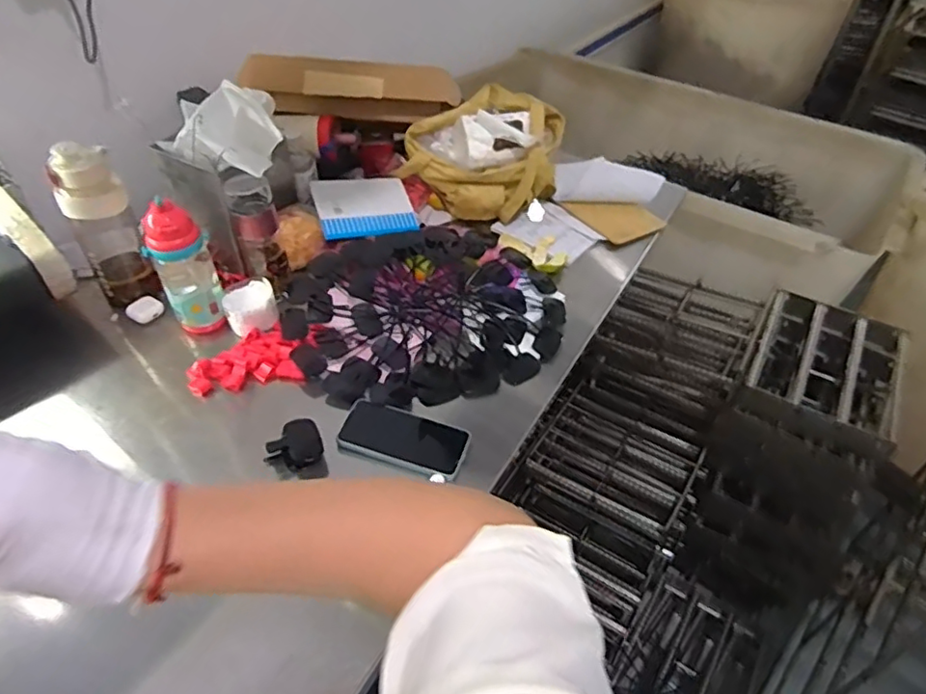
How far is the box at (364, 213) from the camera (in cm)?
105.1
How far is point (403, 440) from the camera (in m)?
0.768
